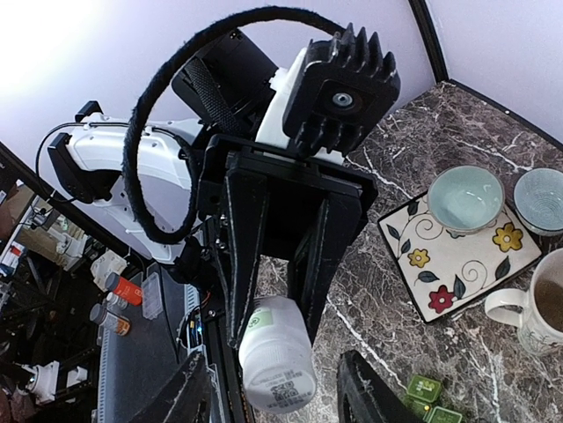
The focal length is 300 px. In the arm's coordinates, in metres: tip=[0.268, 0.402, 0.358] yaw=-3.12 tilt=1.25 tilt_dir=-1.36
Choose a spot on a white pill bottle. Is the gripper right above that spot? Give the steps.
White pill bottle: pixel (276, 352)
Spot straight below the gripper: (274, 365)
Error right in the image ~ 0.003 m
Error up in the image ~ 0.004 m
Image right, in the arm's axes = (cos(yaw), sin(yaw)) = (cos(-3.12), sin(-3.12)) = (-1.000, -0.022)
Image up, in the arm's axes = (-sin(yaw), cos(yaw)) = (0.022, -1.000)
Move = error right * image right + error up * image up = 0.003 * (-1.000, -0.022) + 0.004 * (0.022, -1.000) = (-0.003, -0.004) m
Goal = tip + move = (0.268, 0.402) + (-0.003, -0.004) = (0.265, 0.398) m
Length of the move = sqrt((-0.003)**2 + (-0.004)**2) = 0.005 m
Lined up (within 0.02 m)? 0.005 < 0.02, so yes
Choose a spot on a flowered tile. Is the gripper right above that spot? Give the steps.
Flowered tile: pixel (449, 269)
Spot straight below the gripper: (274, 365)
Error right in the image ~ 0.105 m
Error up in the image ~ 0.179 m
Image right, in the arm's axes = (cos(yaw), sin(yaw)) = (cos(-3.12), sin(-3.12)) = (-1.000, -0.022)
Image up, in the arm's axes = (-sin(yaw), cos(yaw)) = (0.022, -1.000)
Move = error right * image right + error up * image up = 0.105 * (-1.000, -0.022) + 0.179 * (0.022, -1.000) = (-0.101, -0.181) m
Goal = tip + move = (0.268, 0.402) + (-0.101, -0.181) = (0.167, 0.221) m
Length of the move = sqrt((-0.101)**2 + (-0.181)**2) = 0.207 m
Lined up (within 0.02 m)? 0.207 >= 0.02, so no
